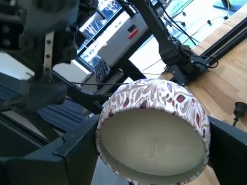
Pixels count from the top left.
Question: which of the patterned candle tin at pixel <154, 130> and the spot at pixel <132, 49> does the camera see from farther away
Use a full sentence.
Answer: Comparing how far the patterned candle tin at pixel <154, 130> and the spot at pixel <132, 49> are from the camera, the farther is the spot at pixel <132, 49>.

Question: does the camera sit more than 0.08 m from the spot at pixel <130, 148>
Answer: yep

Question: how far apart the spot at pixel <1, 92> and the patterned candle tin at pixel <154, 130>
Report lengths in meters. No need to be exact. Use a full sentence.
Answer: In the real scene, the spot at pixel <1, 92> and the patterned candle tin at pixel <154, 130> are separated by 3.06 m, point to point.

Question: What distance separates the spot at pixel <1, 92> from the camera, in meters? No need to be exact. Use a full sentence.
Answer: The depth of the spot at pixel <1, 92> is 2.58 m.

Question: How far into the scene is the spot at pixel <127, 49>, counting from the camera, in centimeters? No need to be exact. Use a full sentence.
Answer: From the viewpoint of this photo, the spot at pixel <127, 49> is 100 cm away.

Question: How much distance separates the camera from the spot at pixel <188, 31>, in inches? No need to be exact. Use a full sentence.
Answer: In this image, the depth of the spot at pixel <188, 31> is roughly 110 in.

